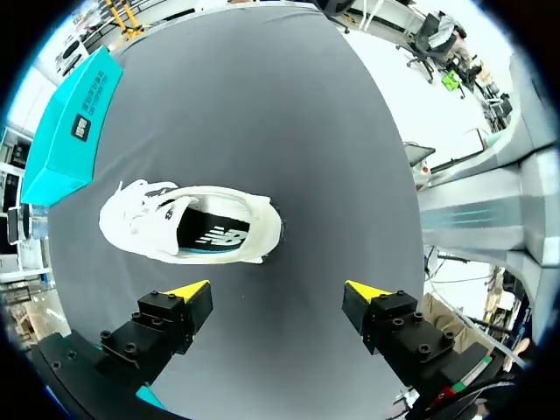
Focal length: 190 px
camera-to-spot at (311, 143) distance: 10.9 inches
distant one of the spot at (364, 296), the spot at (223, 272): the spot at (223, 272)
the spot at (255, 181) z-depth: 10.4 inches
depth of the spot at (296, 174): 10.7 inches
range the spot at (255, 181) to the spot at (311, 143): 4.3 inches
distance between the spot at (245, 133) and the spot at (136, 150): 8.2 inches
